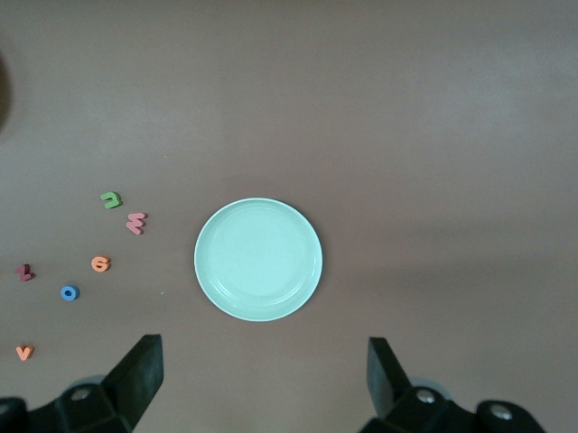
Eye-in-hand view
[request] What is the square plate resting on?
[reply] The plate is round, on a plain grey-brown surface.
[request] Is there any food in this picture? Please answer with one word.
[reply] No
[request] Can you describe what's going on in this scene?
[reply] A pale turquoise plate sits on a plain grey-brown surface, with six small colourful pieces shaped like letters or numbers scattered to its left. Two dark gripper fingers reach in from the bottom of the view.
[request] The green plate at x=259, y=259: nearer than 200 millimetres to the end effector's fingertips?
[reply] No
